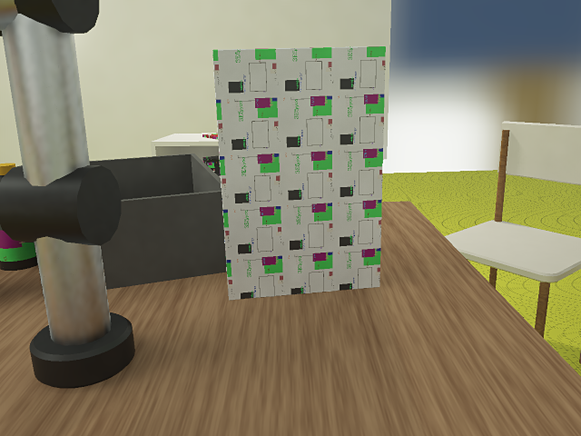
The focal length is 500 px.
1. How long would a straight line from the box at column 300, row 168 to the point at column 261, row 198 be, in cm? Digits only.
5.9
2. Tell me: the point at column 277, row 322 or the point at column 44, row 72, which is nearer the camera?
point at column 44, row 72
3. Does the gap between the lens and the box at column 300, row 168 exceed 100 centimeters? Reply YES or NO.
NO
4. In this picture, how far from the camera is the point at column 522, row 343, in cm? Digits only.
52.2
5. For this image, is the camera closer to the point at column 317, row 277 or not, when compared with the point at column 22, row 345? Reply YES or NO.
NO
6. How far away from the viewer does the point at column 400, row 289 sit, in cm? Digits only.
66.0
